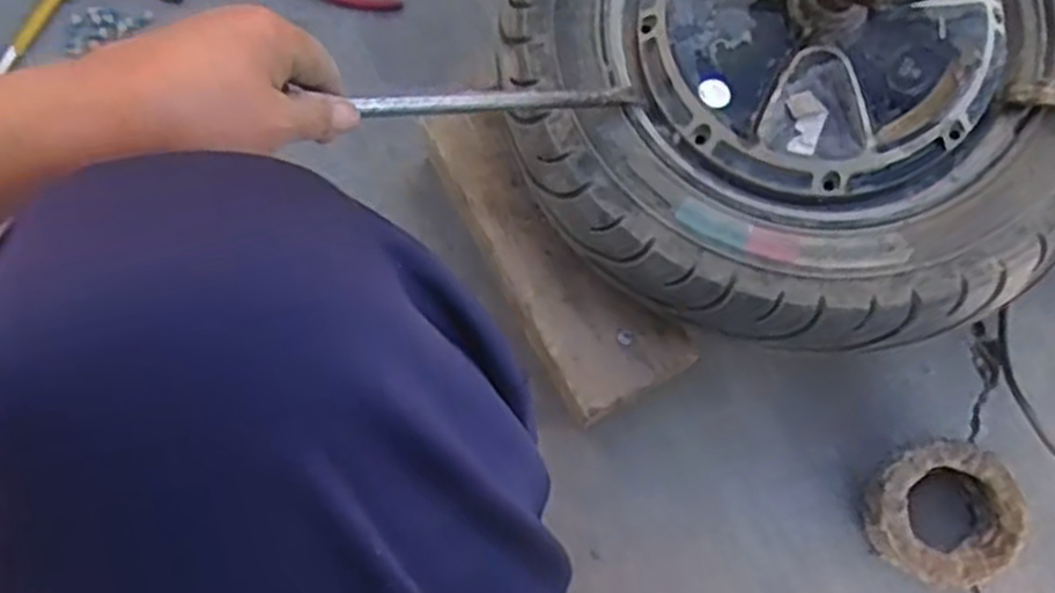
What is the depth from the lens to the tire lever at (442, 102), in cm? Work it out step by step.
Edges: (285, 91), (634, 93)
Real span across the view: about 18.8 cm
Span in pixels = sqrt((634 - 285)^2 + (93 - 91)^2) = 349 px
Focal length: about 890 px
Distance from the camera = focal length * real span / span in pixels = 890 * 18.8 / 349 = 47.9 cm
